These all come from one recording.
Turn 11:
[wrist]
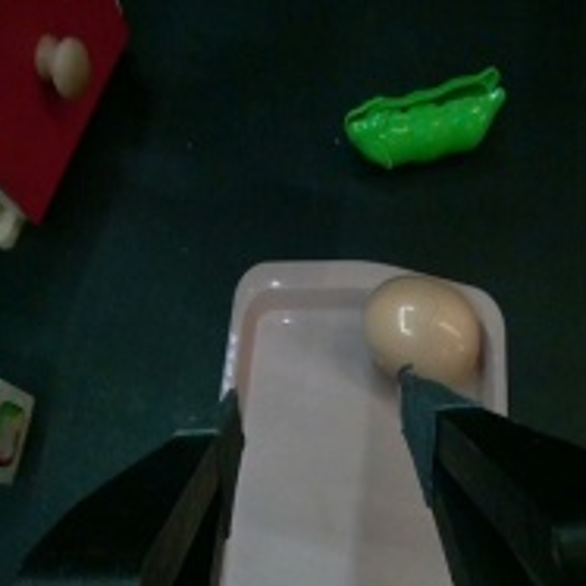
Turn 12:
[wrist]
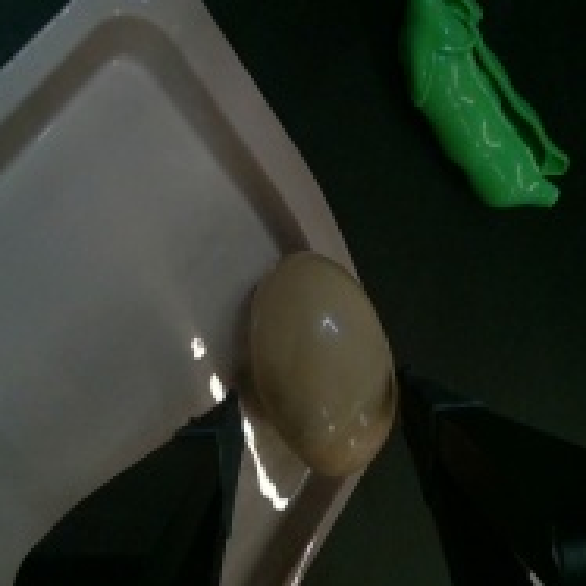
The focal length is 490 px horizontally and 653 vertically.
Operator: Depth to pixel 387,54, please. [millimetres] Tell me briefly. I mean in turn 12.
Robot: 194 millimetres from the camera.
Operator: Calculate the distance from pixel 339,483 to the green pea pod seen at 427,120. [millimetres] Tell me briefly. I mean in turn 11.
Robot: 166 millimetres or so.
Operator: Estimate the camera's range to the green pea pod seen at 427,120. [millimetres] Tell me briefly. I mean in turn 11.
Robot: The depth is 291 millimetres.
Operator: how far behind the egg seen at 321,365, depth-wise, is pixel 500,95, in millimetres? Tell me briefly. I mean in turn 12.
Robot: Around 53 millimetres deeper.
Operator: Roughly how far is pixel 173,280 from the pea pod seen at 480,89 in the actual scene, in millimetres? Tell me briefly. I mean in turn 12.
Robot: Roughly 131 millimetres.
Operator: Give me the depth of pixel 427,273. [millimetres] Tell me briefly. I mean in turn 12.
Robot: Its depth is about 217 millimetres.
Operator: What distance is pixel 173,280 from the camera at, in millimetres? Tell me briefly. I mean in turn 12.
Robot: 157 millimetres from the camera.
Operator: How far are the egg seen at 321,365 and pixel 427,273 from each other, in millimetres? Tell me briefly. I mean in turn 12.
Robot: About 91 millimetres, straight-line.
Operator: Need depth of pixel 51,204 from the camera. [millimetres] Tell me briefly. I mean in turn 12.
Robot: Its depth is about 138 millimetres.
